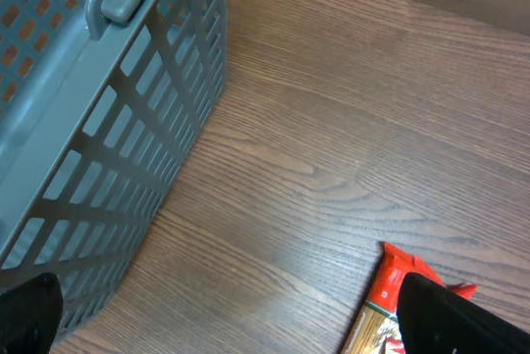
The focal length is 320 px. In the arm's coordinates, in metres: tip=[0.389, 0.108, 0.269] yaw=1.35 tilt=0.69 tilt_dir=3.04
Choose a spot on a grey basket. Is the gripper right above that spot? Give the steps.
Grey basket: pixel (63, 94)
Spot straight below the gripper: (247, 263)
Error right in the image ≈ -0.060 m
Error up in the image ≈ 0.067 m
Image right, in the arm's axes = (cos(yaw), sin(yaw)) = (cos(1.35), sin(1.35)) = (0.219, 0.976)
Image up, in the arm's axes = (-sin(yaw), cos(yaw)) = (-0.976, 0.219)
Move = error right · image right + error up · image up = -0.060 · (0.219, 0.976) + 0.067 · (-0.976, 0.219) = (-0.079, -0.044) m
Goal = tip + move = (0.389, 0.108) + (-0.079, -0.044) = (0.310, 0.064) m
Distance to move = √((-0.079)² + (-0.044)²) = 0.090 m
Lined up (within 0.02 m)? 0.090 ≥ 0.02, so no
